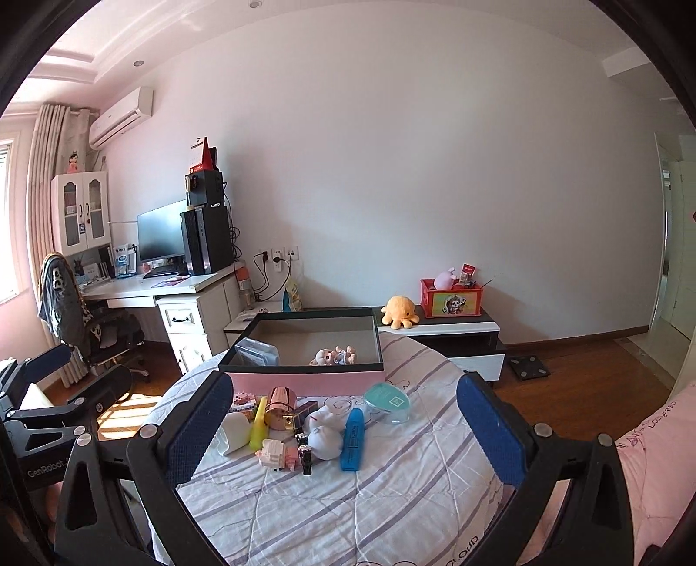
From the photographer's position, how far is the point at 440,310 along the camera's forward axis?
138.9 cm

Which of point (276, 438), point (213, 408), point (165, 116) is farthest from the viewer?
point (165, 116)

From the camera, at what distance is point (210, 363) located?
52.0 cm

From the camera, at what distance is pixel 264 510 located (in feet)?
0.710

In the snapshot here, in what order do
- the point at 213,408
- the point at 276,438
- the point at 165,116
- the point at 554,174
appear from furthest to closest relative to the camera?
1. the point at 165,116
2. the point at 554,174
3. the point at 276,438
4. the point at 213,408

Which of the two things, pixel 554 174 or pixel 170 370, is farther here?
pixel 170 370

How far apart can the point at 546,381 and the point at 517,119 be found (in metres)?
1.682

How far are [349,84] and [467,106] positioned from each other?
2.403 ft

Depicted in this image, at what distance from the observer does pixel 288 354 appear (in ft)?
1.794

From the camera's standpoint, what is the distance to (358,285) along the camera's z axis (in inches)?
63.66

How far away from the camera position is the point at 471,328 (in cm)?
125.2

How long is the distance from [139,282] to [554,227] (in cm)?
280.5

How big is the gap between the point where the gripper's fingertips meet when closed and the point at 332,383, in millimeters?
299

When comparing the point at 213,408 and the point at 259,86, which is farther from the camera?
the point at 259,86

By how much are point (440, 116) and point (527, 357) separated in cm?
168.2

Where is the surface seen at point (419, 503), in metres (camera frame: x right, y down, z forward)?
(0.082, 0.219, 0.215)

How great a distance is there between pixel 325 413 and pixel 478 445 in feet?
0.683

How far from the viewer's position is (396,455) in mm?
288

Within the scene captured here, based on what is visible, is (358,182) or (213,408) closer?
(213,408)

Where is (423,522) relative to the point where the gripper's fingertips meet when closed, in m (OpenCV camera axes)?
(0.081, 0.190, 0.063)

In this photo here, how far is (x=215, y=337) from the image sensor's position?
130.5 centimetres

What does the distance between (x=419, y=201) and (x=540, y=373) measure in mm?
1334

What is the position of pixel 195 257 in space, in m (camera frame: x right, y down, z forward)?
(-0.811, -0.223, 1.311)

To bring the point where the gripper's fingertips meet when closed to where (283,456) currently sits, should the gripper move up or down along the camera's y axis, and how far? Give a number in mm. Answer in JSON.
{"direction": "down", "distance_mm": 155}

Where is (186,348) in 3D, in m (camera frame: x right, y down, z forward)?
(-0.853, 0.271, 1.271)

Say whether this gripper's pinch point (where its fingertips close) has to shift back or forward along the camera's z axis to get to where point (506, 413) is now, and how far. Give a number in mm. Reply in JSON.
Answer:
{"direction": "back", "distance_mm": 55}

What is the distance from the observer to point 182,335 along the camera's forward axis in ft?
4.072
